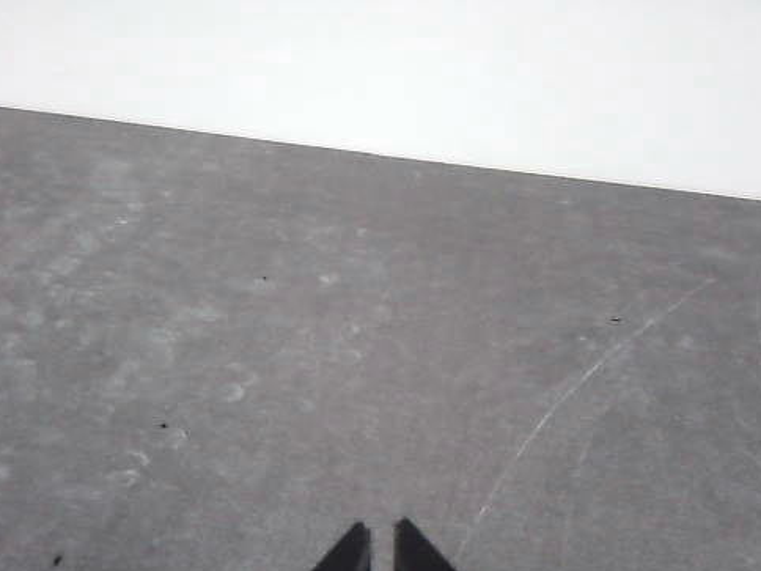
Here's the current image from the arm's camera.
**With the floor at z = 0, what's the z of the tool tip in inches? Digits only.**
4.6

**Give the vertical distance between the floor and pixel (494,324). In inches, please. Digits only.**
0.0

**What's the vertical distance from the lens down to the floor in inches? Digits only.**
8.2

